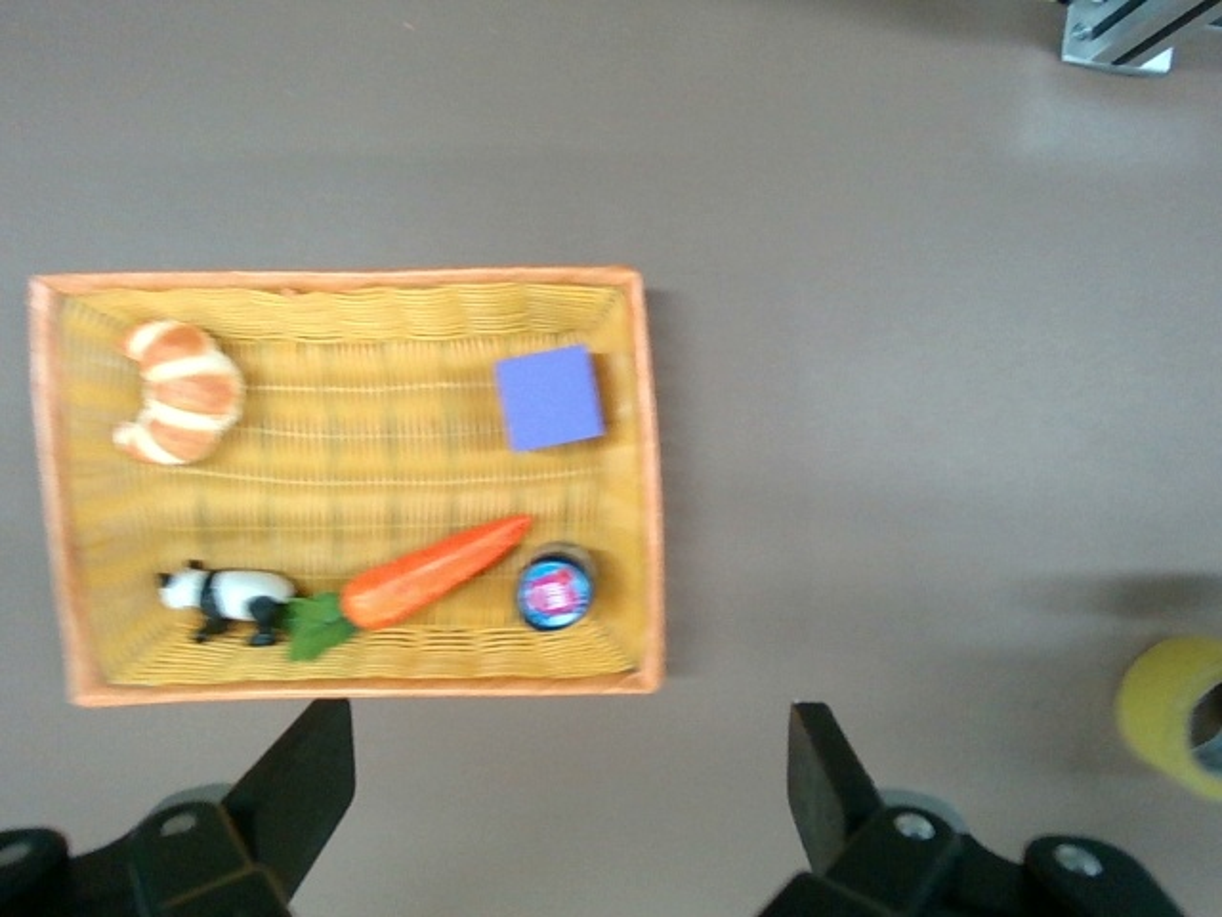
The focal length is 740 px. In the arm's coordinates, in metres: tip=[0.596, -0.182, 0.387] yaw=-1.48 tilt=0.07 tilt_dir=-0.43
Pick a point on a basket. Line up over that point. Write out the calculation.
Basket: pixel (367, 449)
Going straight down, the gripper lands at: (587, 536)
Offset right in the image ≈ -0.161 m
Offset up in the image ≈ 0.066 m
Image right, in the arm's axes = (cos(yaw), sin(yaw)) = (cos(-1.48), sin(-1.48)) = (0.091, -0.996)
Image up, in the arm's axes = (-sin(yaw), cos(yaw)) = (0.996, 0.091)
Move = offset right × image right + offset up × image up = -0.161 × (0.091, -0.996) + 0.066 × (0.996, 0.091) = (0.051, 0.166) m
Goal = tip + move = (0.596, -0.182) + (0.051, 0.166) = (0.647, -0.016) m
Length of the move = √(0.051² + 0.166²) = 0.174 m
Lined up to begin with (within 0.02 m)? 0.174 ≥ 0.02, so no
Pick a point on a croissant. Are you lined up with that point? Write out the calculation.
Croissant: pixel (193, 383)
Going straight down, the gripper lands at: (587, 536)
Offset right in the image ≈ -0.261 m
Offset up in the image ≈ 0.112 m
Image right, in the arm's axes = (cos(yaw), sin(yaw)) = (cos(-1.48), sin(-1.48)) = (0.091, -0.996)
Image up, in the arm's axes = (-sin(yaw), cos(yaw)) = (0.996, 0.091)
Move = offset right × image right + offset up × image up = -0.261 × (0.091, -0.996) + 0.112 × (0.996, 0.091) = (0.088, 0.270) m
Goal = tip + move = (0.596, -0.182) + (0.088, 0.270) = (0.684, 0.088) m
Length of the move = √(0.088² + 0.270²) = 0.284 m
Lined up (within 0.02 m)? 0.284 ≥ 0.02, so no
